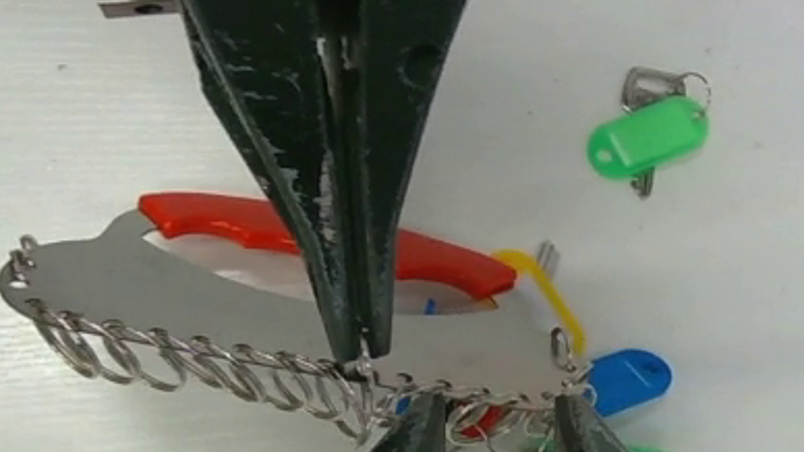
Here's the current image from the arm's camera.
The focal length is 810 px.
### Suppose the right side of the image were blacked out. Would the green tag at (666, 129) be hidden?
yes

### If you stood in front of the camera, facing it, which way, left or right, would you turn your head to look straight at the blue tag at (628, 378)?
left

